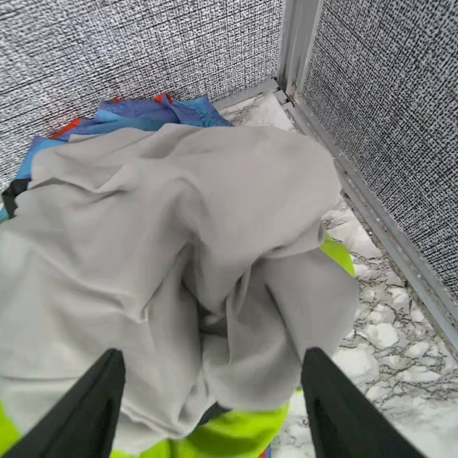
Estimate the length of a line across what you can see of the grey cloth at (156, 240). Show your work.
Physical size ~ 22.5 cm
Edge pixels: (137, 130), (190, 432)
Apparent size = sqrt((190 - 137)**2 + (432 - 130)**2) = 307 px
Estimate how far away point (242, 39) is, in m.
0.39
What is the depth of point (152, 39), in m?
0.34
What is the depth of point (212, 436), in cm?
22.1
